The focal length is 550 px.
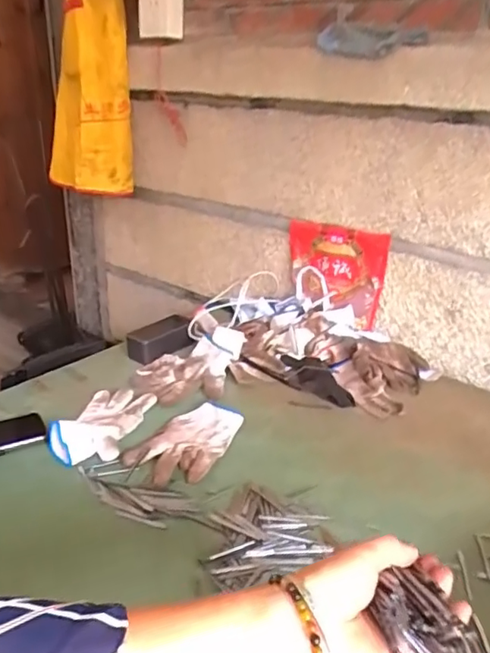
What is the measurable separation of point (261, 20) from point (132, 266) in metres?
0.72

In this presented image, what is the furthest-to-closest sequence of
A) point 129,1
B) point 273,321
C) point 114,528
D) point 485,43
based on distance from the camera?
1. point 129,1
2. point 273,321
3. point 485,43
4. point 114,528

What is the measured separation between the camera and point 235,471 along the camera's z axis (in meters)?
0.73

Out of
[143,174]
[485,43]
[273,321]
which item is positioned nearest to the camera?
[485,43]

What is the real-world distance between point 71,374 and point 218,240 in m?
0.45

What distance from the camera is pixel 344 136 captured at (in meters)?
0.99

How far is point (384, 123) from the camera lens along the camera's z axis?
0.94m

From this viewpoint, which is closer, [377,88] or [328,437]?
[328,437]

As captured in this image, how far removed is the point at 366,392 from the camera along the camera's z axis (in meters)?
0.90

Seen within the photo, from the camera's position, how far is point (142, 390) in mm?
911

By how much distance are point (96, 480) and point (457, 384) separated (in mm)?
629

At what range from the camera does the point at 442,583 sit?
34.6 centimetres

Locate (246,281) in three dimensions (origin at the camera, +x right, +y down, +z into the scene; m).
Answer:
(0.004, -0.095, 1.160)

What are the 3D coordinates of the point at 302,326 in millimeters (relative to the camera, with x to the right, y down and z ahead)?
(108, 0, 1028)

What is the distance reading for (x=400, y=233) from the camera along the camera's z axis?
99.5cm

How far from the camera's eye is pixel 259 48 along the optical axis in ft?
3.55

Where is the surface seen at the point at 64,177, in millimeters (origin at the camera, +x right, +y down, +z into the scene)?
(-452, -371, 1382)

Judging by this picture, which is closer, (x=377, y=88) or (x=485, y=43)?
(x=485, y=43)

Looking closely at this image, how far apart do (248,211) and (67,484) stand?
698mm

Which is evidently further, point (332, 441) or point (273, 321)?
point (273, 321)

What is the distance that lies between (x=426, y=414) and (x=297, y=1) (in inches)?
29.35

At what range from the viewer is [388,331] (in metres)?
1.04

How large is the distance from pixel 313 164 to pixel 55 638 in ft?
3.20
